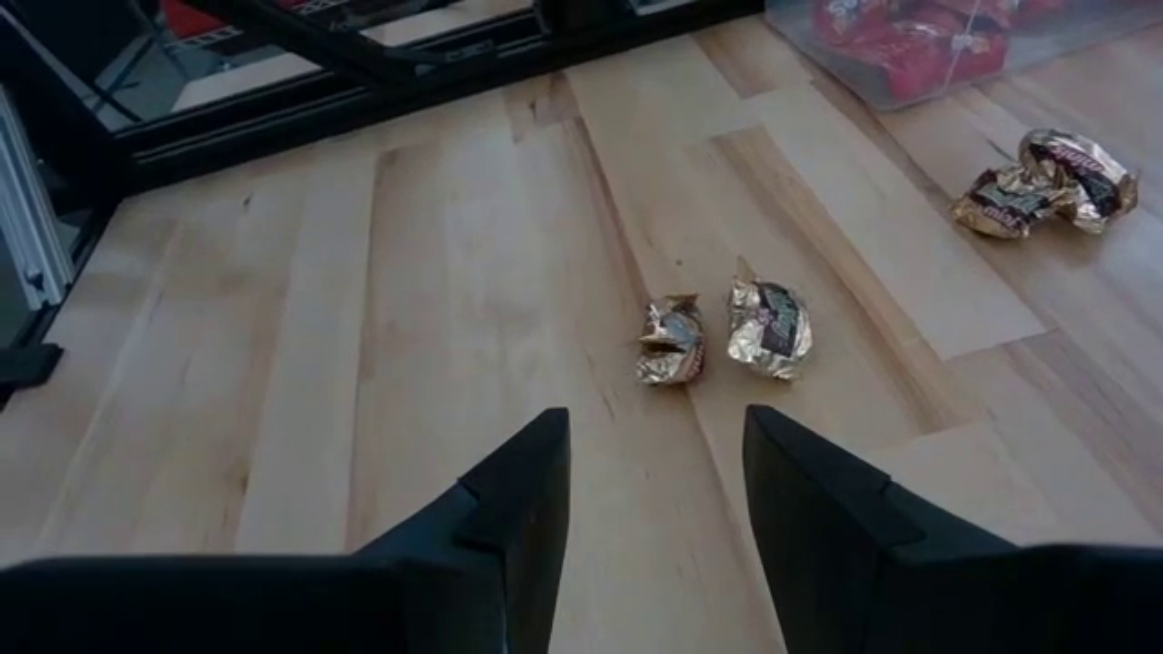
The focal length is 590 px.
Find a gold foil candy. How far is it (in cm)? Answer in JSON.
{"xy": [1067, 160], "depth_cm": 23.9}
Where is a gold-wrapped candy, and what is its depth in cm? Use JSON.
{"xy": [673, 342], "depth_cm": 22.6}
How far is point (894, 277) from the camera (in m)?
0.246
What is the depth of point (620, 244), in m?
0.292
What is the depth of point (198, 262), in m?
0.354
